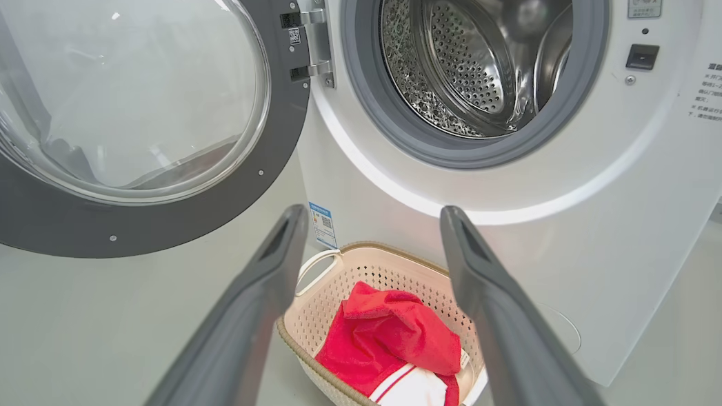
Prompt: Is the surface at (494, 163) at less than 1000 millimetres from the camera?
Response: yep

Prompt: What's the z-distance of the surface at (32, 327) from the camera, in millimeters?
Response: 613 millimetres

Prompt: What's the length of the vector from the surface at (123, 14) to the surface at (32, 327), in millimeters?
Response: 657 millimetres

